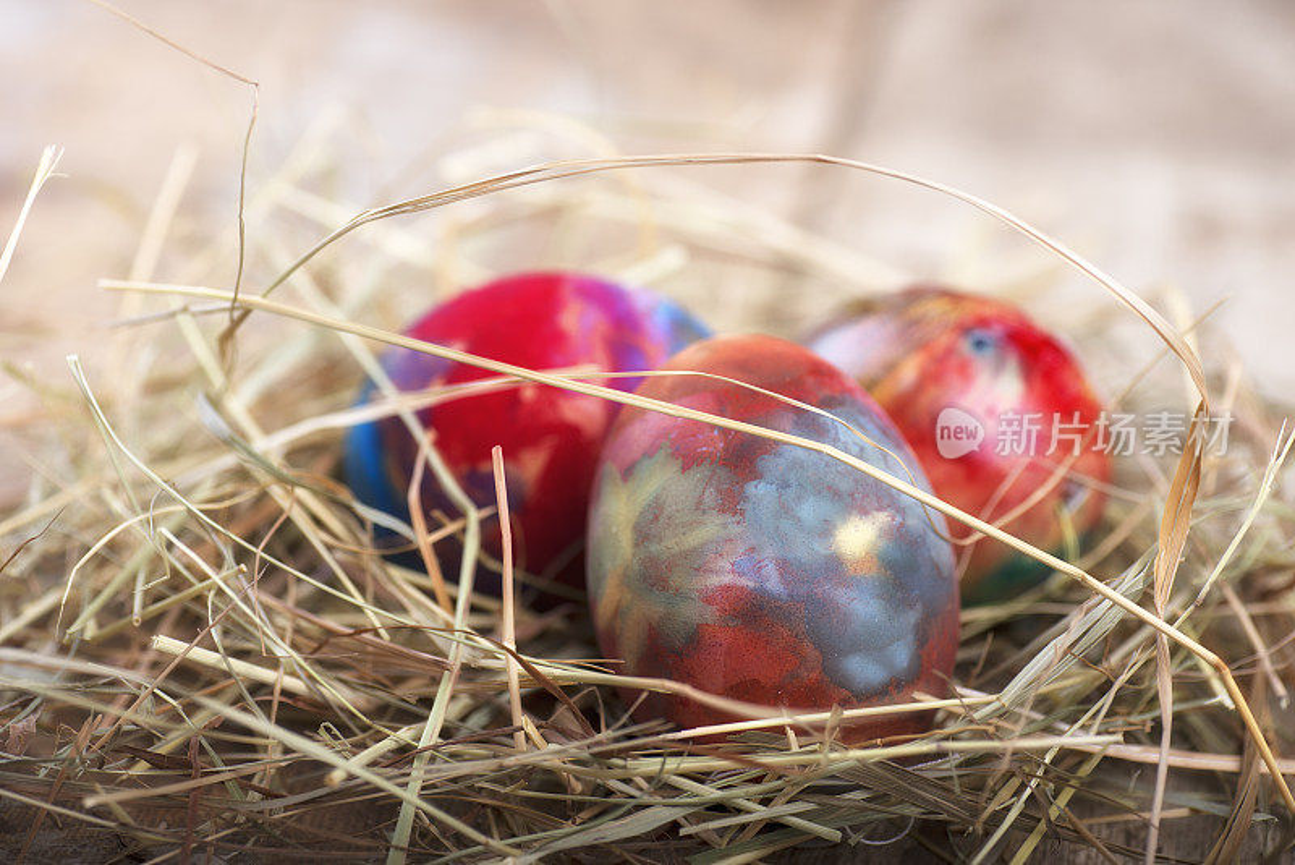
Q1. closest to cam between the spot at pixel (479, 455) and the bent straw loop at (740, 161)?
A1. the bent straw loop at (740, 161)

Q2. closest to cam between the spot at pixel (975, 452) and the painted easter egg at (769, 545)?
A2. the painted easter egg at (769, 545)

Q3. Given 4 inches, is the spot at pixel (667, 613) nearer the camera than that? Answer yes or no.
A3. no

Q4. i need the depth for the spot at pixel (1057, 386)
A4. around 21.9 centimeters

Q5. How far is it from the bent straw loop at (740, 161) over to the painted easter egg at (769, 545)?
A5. around 4.6 centimeters

